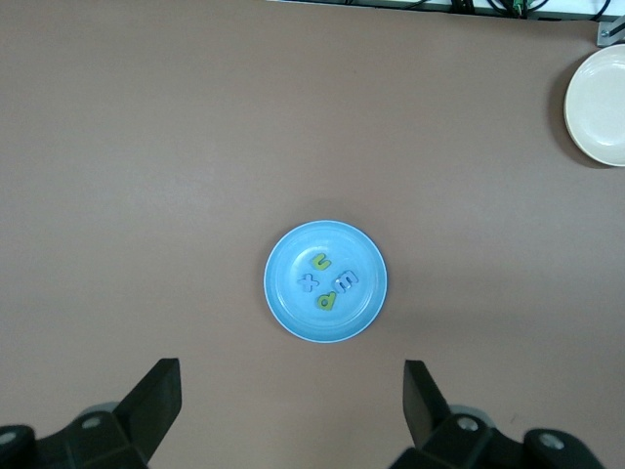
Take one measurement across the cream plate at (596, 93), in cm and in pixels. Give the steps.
Actual size: about 16.9 cm
Endpoints: (594, 54), (594, 158)
Apparent size = 158 - 54 = 104 px
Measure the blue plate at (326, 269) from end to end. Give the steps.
Actual size: about 19.8 cm
Endpoints: (326, 221), (326, 342)
Apparent size = 342 - 221 = 121 px
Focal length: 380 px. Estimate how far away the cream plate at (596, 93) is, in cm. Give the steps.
Depth = focal length * actual size / apparent size = 380 * 16.9 / 104 = 61.7 cm
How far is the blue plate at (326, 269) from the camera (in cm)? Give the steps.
Depth = focal length * actual size / apparent size = 380 * 19.8 / 121 = 62.2 cm
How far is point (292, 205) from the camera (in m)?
0.64
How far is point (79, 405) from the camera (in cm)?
63.2
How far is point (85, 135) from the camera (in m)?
0.62
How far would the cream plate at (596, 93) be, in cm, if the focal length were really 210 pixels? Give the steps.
Depth = focal length * actual size / apparent size = 210 * 16.9 / 104 = 34.1 cm
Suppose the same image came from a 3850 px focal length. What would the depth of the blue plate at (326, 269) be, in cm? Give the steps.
Depth = focal length * actual size / apparent size = 3850 * 19.8 / 121 = 630.0 cm
